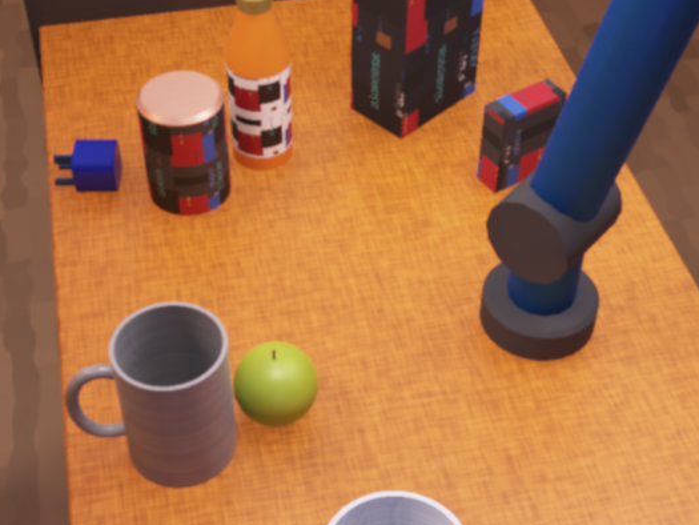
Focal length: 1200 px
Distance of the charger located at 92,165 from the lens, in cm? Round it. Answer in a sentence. I'd say 106 cm.
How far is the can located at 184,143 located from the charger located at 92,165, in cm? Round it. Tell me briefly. Around 11 cm, point to point.
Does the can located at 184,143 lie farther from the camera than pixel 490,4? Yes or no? no
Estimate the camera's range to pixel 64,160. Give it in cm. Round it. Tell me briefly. Roughly 108 cm from the viewpoint.
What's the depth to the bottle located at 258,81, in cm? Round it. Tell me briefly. Roughly 104 cm from the viewpoint.
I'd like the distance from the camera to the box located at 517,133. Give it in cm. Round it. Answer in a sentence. The depth is 106 cm.
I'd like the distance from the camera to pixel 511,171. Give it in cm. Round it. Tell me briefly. Roughly 109 cm from the viewpoint.
